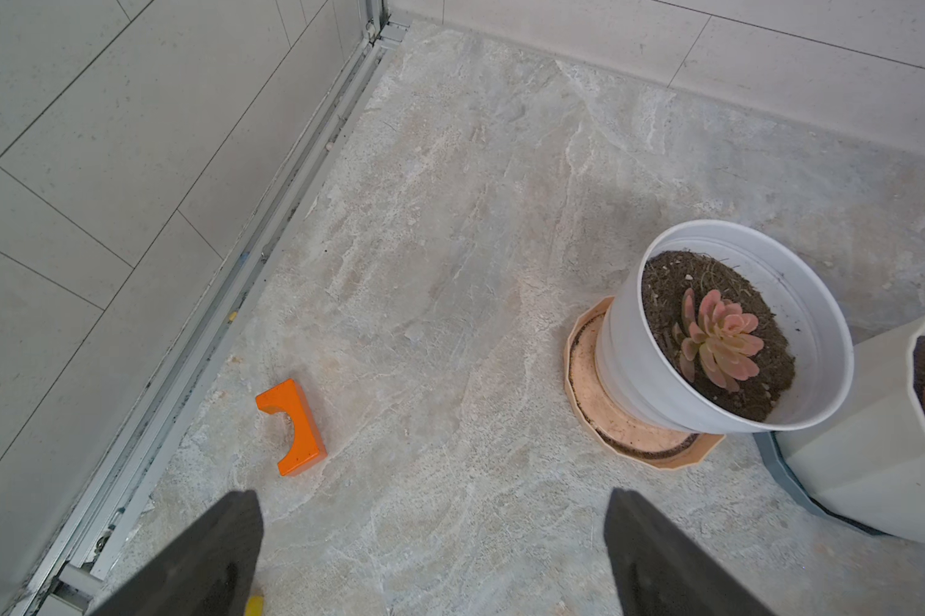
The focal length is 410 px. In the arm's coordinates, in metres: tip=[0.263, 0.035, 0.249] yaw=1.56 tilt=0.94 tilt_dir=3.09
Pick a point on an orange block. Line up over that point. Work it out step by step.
Orange block: at (286, 400)
Spot straight below the gripper: (420, 496)
Error right in the picture: about -0.102 m
Error up in the picture: about 0.061 m
Picture right, in the arm's axes = (cos(yaw), sin(yaw)) = (cos(1.56), sin(1.56)) = (0.011, 1.000)
Picture up, in the arm's axes = (-sin(yaw), cos(yaw)) = (-1.000, 0.011)
Move = error right * picture right + error up * picture up = -0.102 * (0.011, 1.000) + 0.061 * (-1.000, 0.011) = (-0.062, -0.101) m
Goal = tip + move = (0.263, 0.035) + (-0.062, -0.101) = (0.201, -0.066) m
Distance to move = sqrt((-0.062)^2 + (-0.101)^2) = 0.119 m
Lined up before moving (within 0.02 m)? 0.119 >= 0.02, so no
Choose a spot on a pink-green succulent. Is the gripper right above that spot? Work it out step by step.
Pink-green succulent: at (718, 328)
Spot straight below the gripper: (420, 496)
Error right in the picture: about 0.190 m
Error up in the picture: about 0.090 m
Picture right, in the arm's axes = (cos(yaw), sin(yaw)) = (cos(1.56), sin(1.56)) = (0.011, 1.000)
Picture up, in the arm's axes = (-sin(yaw), cos(yaw)) = (-1.000, 0.011)
Move = error right * picture right + error up * picture up = 0.190 * (0.011, 1.000) + 0.090 * (-1.000, 0.011) = (-0.088, 0.191) m
Goal = tip + move = (0.263, 0.035) + (-0.088, 0.191) = (0.175, 0.226) m
Distance to move = sqrt((-0.088)^2 + 0.191^2) = 0.210 m
Lined up (within 0.02 m)? 0.210 >= 0.02, so no
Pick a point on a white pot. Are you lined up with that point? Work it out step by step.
White pot: at (869, 463)
Spot straight below the gripper: (420, 496)
Error right in the picture: about 0.277 m
Error up in the picture: about 0.016 m
Picture right, in the arm's axes = (cos(yaw), sin(yaw)) = (cos(1.56), sin(1.56)) = (0.011, 1.000)
Picture up, in the arm's axes = (-sin(yaw), cos(yaw)) = (-1.000, 0.011)
Move = error right * picture right + error up * picture up = 0.277 * (0.011, 1.000) + 0.016 * (-1.000, 0.011) = (-0.013, 0.277) m
Goal = tip + move = (0.263, 0.035) + (-0.013, 0.277) = (0.250, 0.312) m
Distance to move = sqrt((-0.013)^2 + 0.277^2) = 0.277 m
Lined up (within 0.02 m)? 0.277 >= 0.02, so no
